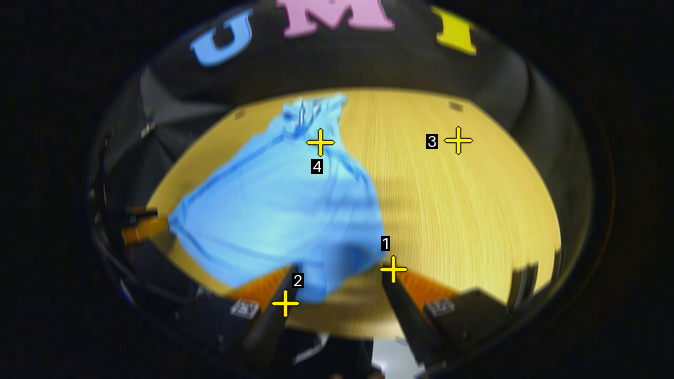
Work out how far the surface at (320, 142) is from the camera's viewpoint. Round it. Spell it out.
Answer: Twenty-nine centimetres.
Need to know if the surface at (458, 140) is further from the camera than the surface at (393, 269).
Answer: Yes.
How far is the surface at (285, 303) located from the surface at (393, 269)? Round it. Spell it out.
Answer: Nine centimetres.
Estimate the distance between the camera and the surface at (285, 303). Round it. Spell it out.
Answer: Nine centimetres.
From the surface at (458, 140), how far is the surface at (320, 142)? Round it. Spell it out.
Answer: Twenty-eight centimetres.
